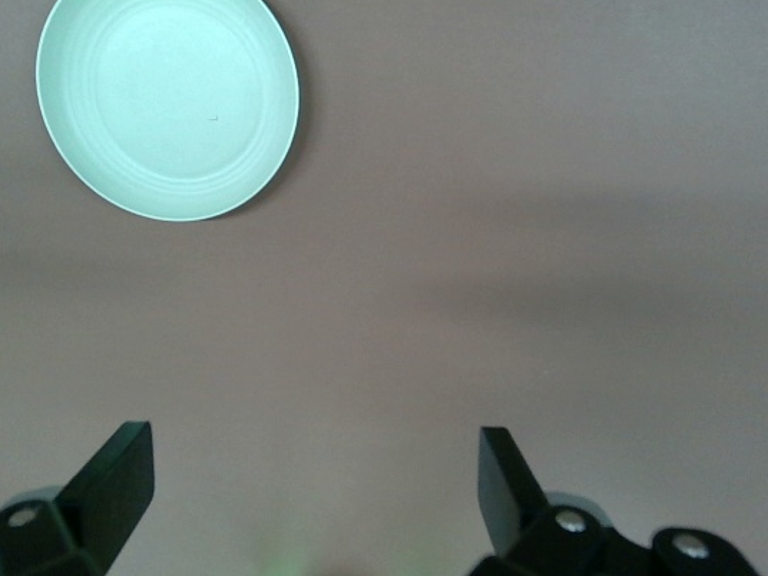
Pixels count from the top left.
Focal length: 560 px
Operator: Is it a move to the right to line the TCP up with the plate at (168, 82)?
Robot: Nope
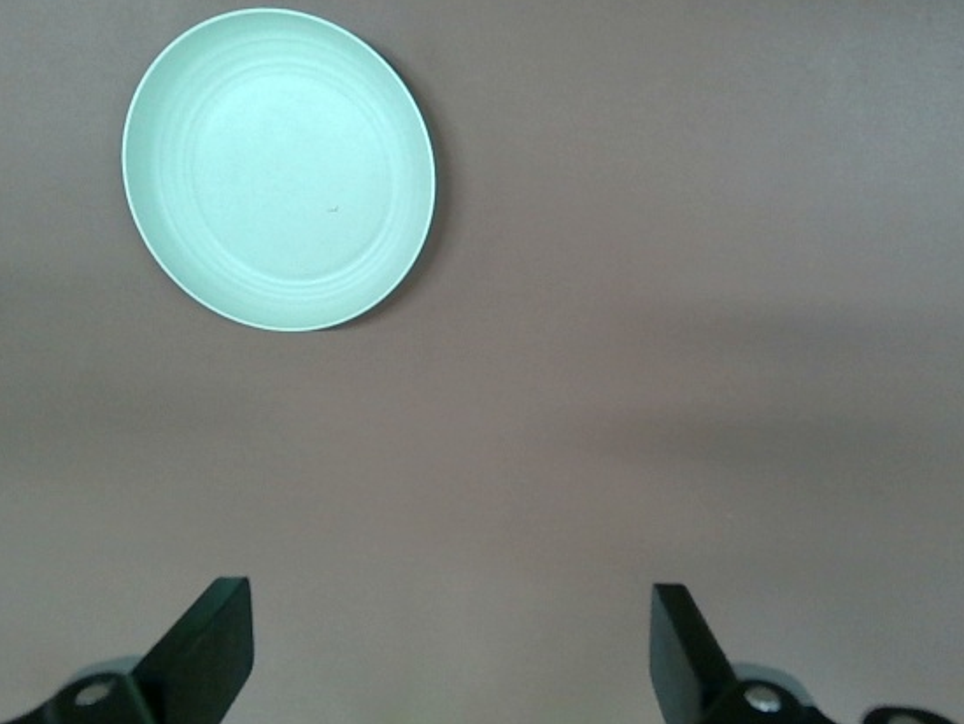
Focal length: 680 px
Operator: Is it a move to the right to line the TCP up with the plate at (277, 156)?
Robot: Nope
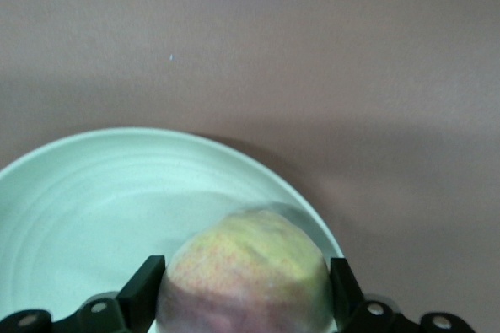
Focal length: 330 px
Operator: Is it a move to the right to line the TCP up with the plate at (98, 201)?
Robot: Nope
